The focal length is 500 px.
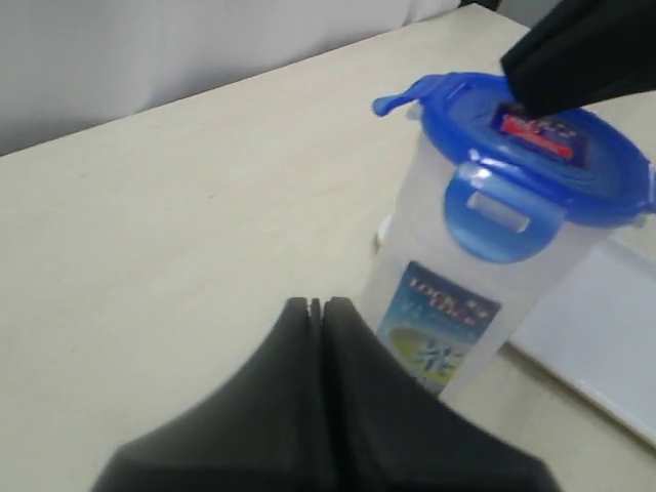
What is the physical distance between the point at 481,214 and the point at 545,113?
0.064m

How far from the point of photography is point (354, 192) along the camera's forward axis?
42.5 cm

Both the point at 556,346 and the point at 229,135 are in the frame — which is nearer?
the point at 556,346

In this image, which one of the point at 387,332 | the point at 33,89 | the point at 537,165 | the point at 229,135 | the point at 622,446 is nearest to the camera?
the point at 537,165

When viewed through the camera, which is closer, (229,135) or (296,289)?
(296,289)

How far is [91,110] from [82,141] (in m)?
0.035

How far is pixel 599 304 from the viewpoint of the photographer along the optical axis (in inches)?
15.42

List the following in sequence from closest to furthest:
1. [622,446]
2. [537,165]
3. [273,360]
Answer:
[273,360], [537,165], [622,446]

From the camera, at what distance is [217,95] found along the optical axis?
487 millimetres

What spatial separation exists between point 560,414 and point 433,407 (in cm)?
28.6

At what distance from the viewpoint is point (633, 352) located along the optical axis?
14.29 inches

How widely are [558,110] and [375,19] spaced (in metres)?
0.545

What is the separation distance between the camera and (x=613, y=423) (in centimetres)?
31.5

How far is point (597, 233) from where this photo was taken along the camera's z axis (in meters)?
0.169

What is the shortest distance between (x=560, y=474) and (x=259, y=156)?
0.309 m

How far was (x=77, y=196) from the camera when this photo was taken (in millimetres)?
349

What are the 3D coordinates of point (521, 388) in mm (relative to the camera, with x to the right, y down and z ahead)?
(122, 104, 318)

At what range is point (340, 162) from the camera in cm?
45.4

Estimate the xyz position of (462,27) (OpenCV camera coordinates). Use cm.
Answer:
(21.9, -31.3, 81.4)

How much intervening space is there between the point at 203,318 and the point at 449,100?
0.192 m

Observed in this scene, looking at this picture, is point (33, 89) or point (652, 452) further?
point (33, 89)

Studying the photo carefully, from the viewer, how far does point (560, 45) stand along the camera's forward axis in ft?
0.600

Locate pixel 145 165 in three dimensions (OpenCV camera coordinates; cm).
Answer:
(-13.9, -4.4, 38.9)
